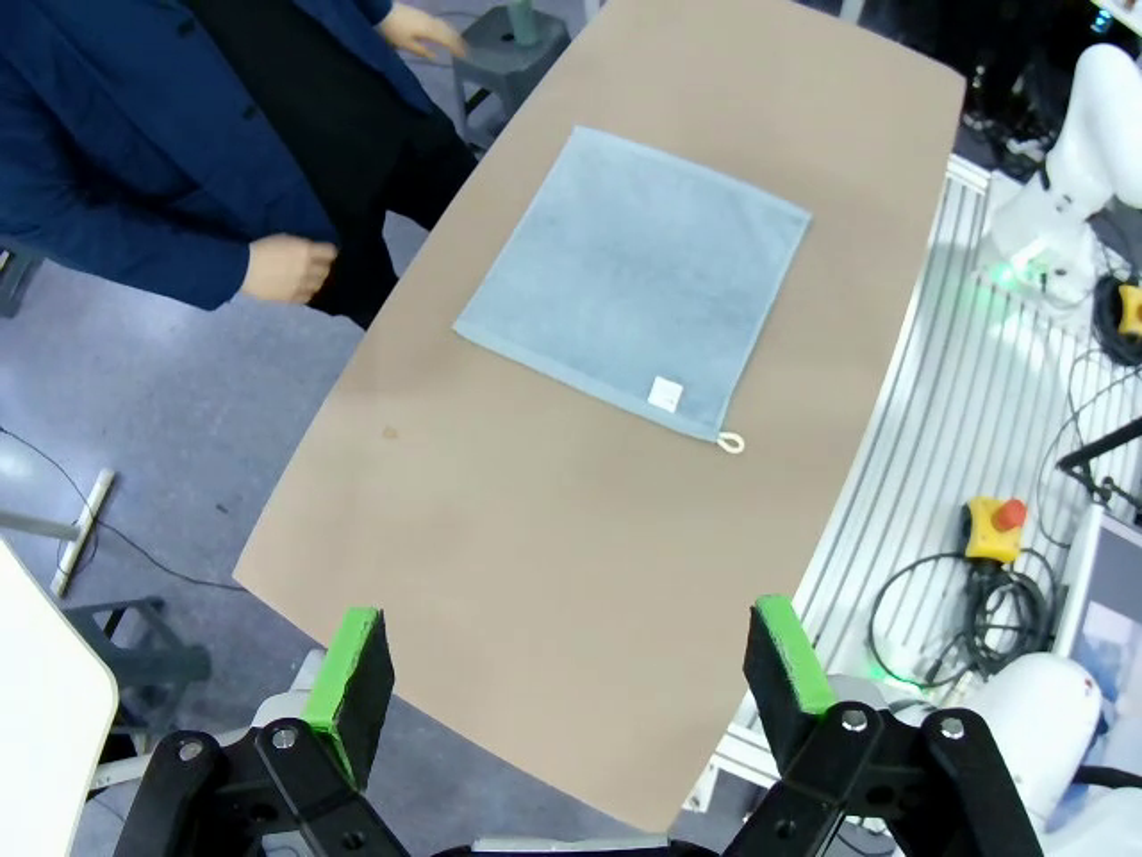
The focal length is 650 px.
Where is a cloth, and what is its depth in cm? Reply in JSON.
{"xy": [632, 286], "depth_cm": 76.6}
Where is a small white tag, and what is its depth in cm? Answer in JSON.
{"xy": [664, 397], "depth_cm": 72.8}
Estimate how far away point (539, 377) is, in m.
0.749
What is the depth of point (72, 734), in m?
0.700
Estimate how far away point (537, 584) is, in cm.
69.1
